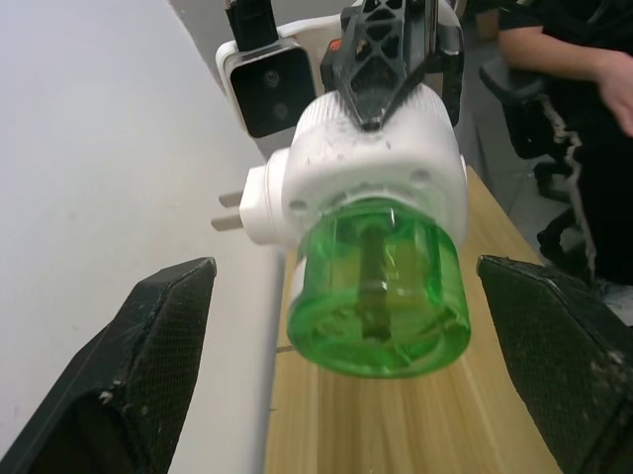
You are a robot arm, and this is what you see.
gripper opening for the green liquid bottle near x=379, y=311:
1.6 inches.
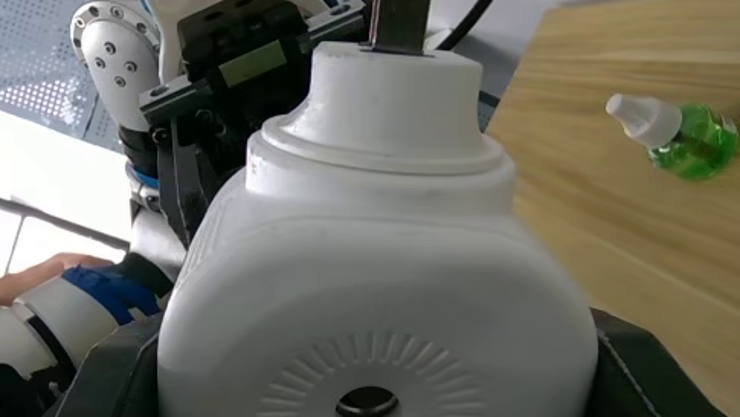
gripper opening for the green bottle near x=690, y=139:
1.7 inches.
